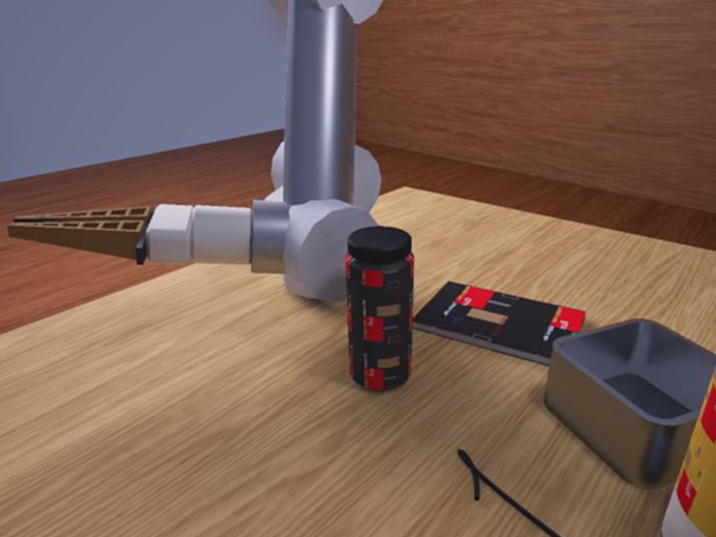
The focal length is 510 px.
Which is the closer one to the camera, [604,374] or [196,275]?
[604,374]

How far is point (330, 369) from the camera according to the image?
0.537 meters

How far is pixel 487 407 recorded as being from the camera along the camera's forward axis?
476 millimetres

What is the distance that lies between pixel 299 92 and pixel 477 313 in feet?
1.064

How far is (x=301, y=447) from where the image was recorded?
0.435 metres

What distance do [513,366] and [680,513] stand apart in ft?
0.720

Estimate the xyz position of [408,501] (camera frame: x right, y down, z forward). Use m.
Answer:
(0.038, 0.176, 0.383)

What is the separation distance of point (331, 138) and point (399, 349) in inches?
9.00

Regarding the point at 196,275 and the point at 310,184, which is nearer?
the point at 310,184

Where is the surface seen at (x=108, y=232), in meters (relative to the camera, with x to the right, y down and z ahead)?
(-0.238, -0.035, 0.489)

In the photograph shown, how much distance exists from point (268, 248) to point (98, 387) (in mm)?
224

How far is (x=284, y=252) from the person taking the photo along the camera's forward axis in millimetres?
521

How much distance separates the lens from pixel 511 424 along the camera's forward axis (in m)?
0.455

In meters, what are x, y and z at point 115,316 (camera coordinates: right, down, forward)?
(-0.309, 0.062, 0.650)

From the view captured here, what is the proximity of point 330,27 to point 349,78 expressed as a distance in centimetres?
5.3

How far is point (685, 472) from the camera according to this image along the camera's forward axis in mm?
325

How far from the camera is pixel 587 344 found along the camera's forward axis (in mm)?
474

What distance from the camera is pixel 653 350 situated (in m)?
0.490

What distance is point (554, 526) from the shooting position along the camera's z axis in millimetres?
360

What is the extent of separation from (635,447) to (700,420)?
3.09 inches
